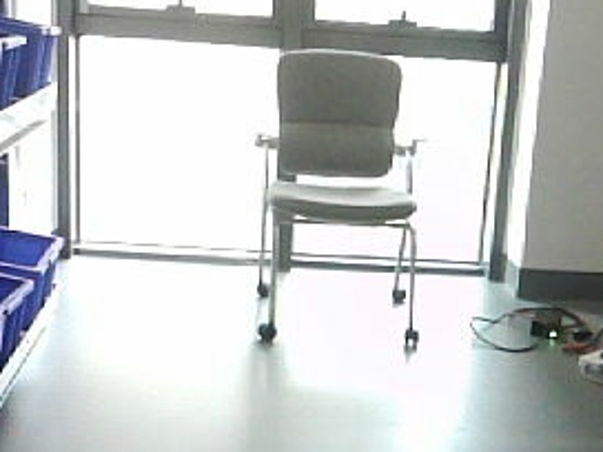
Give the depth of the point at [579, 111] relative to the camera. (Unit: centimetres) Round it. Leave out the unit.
392

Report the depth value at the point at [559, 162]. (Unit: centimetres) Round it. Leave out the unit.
396

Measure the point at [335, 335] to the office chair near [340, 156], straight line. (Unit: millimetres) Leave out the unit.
643

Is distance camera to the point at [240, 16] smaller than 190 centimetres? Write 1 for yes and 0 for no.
0

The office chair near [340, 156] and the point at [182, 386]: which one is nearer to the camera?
point at [182, 386]

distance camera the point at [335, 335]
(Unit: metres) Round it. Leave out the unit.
3.45

